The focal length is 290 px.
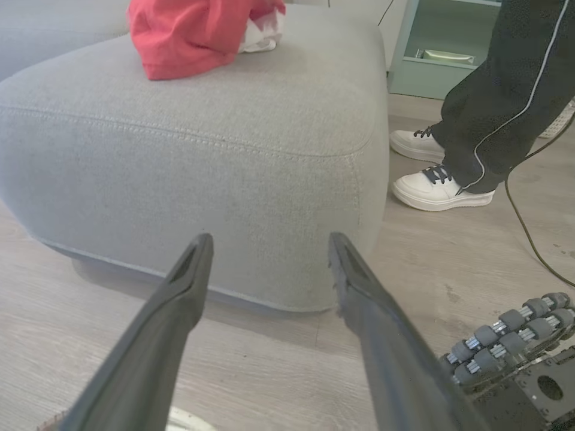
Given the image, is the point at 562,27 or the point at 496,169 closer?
the point at 562,27

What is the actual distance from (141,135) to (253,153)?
12.1 cm

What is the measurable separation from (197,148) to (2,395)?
466mm

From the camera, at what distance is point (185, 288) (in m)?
0.083

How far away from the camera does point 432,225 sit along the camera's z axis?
744mm

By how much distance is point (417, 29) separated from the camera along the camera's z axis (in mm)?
1411

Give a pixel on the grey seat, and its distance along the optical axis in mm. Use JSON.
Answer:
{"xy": [185, 179], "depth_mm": 303}

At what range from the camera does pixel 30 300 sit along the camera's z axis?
1.655 feet

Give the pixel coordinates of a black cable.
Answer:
(547, 266)

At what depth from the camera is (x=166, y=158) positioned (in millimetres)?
299

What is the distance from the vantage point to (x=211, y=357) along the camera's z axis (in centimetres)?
45.5

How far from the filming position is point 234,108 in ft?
0.992

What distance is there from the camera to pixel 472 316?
1.801 ft

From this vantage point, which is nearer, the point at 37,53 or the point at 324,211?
the point at 324,211

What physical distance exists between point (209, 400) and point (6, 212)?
0.677 meters

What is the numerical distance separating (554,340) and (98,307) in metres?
0.665

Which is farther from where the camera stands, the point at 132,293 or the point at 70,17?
the point at 70,17

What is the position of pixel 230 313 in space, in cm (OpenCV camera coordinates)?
(-9.9, 17.1, 51.3)

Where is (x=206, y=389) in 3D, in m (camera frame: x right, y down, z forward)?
(-0.117, 0.250, 0.421)
